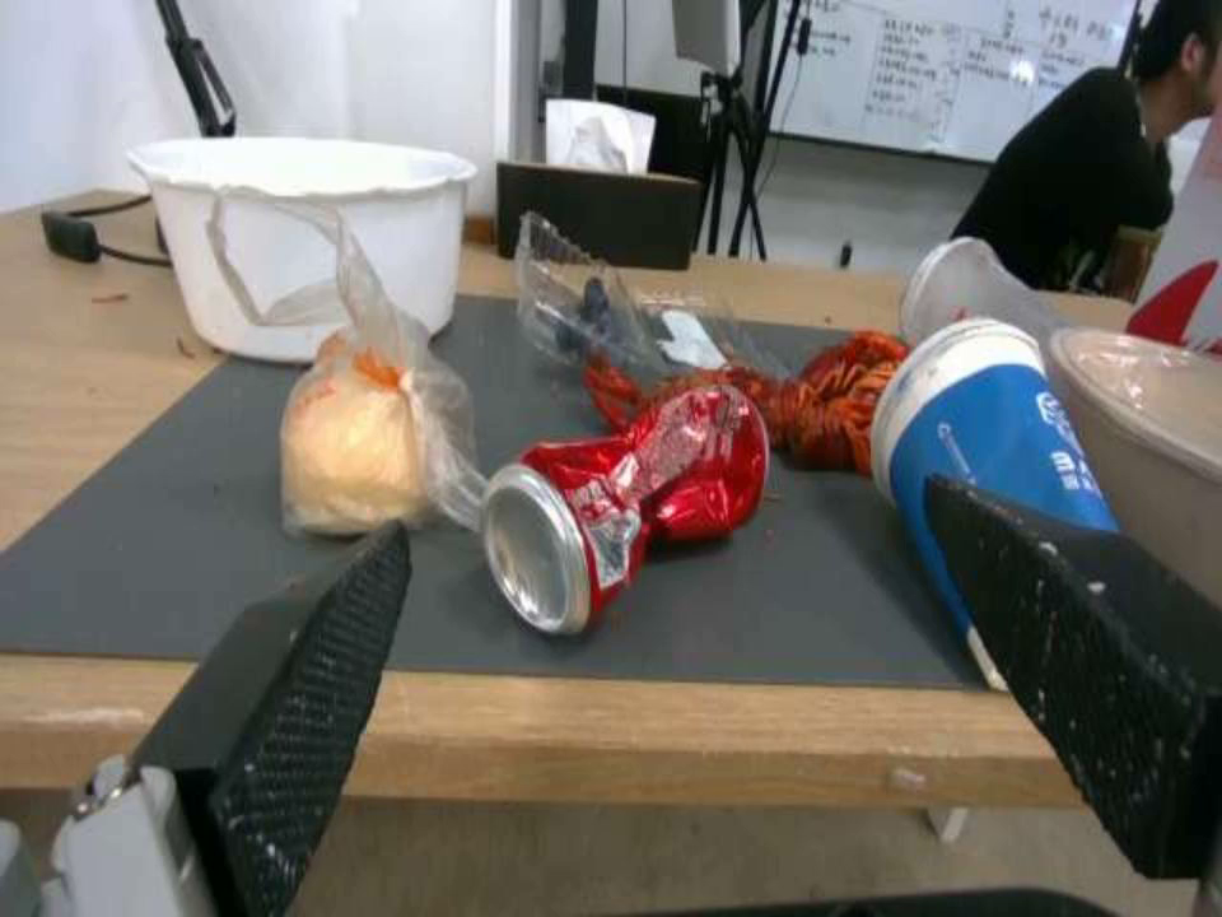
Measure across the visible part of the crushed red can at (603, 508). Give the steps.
Actual span: about 13.1 cm
Edge pixels: (497, 580), (753, 407)
Span in the image = sqrt((753 - 497)^2 + (580 - 407)^2) = 309 px
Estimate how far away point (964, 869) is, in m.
1.138
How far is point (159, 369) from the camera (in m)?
0.392
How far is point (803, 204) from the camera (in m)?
2.749
